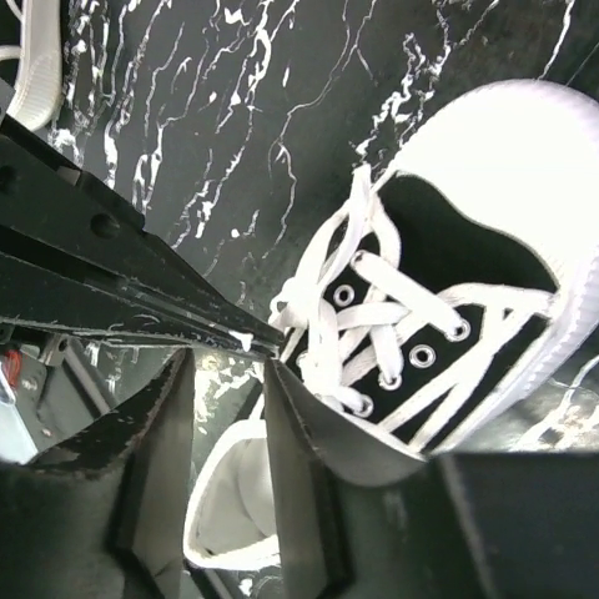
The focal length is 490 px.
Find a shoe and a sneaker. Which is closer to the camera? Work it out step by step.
Shoe: at (23, 34), depth: about 41.4 cm
Sneaker: at (228, 530), depth: about 24.8 cm
Depths: 24.8 < 41.4
Closer: sneaker
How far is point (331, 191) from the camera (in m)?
0.26
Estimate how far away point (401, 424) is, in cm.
18.5
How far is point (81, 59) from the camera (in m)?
0.42
